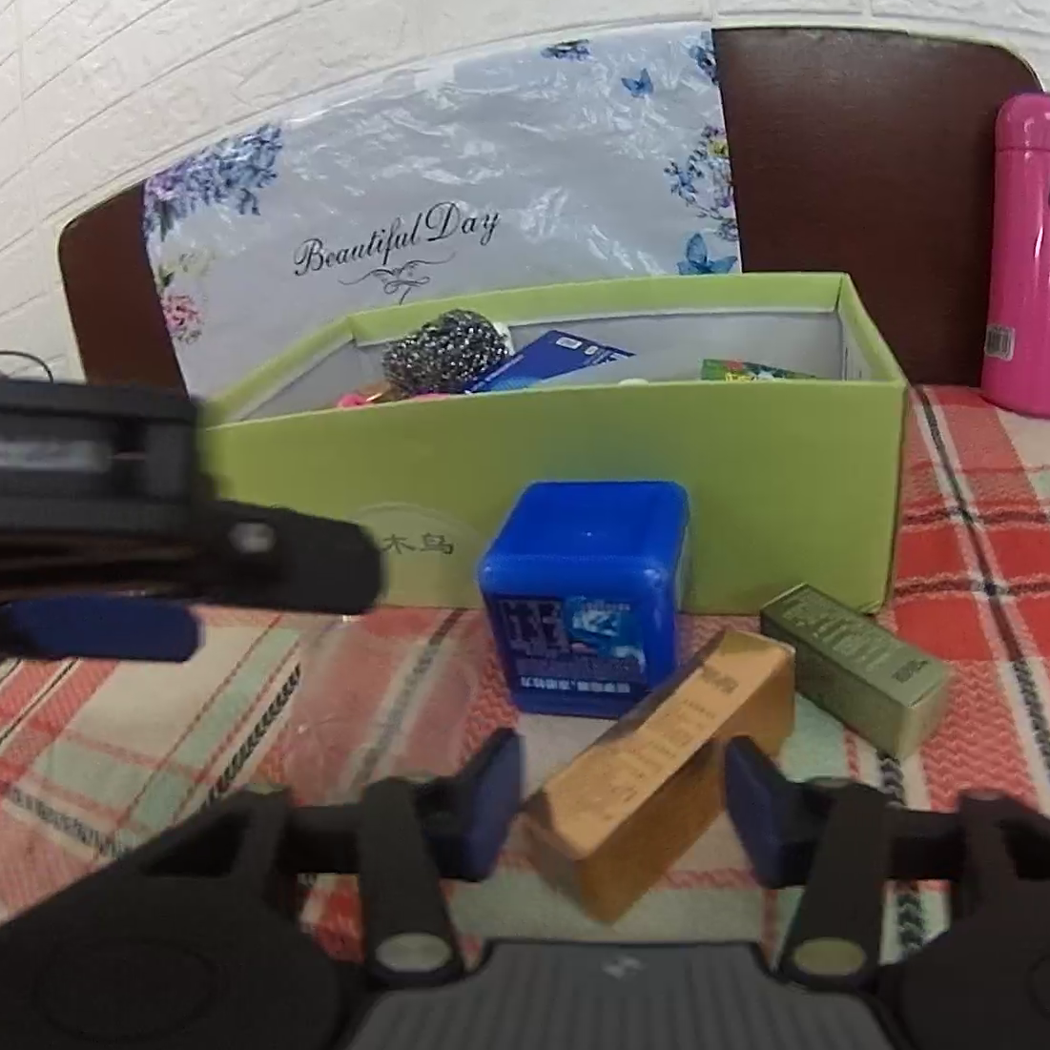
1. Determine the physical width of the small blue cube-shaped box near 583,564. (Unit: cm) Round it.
5 centimetres
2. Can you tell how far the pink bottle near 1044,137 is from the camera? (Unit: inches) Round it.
11 inches
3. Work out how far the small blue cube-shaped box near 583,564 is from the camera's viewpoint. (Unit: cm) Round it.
19 centimetres
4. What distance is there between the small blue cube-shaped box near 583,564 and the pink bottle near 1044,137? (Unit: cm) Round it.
37 centimetres
